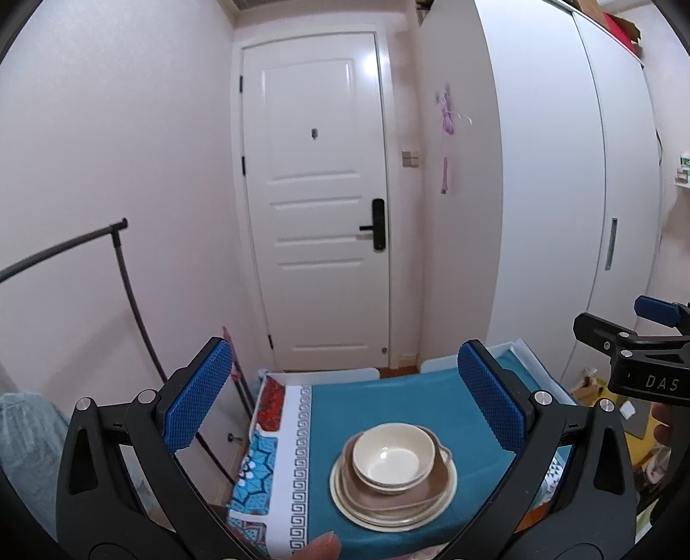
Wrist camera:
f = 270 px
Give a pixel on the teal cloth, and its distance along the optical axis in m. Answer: 390,406, 0.543 metres
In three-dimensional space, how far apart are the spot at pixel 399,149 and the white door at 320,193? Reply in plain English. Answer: It's about 0.501 metres.
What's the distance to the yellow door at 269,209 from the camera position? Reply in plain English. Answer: I don't see the yellow door anywhere in the frame.
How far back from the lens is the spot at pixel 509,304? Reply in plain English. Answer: I'd estimate 0.687 metres.
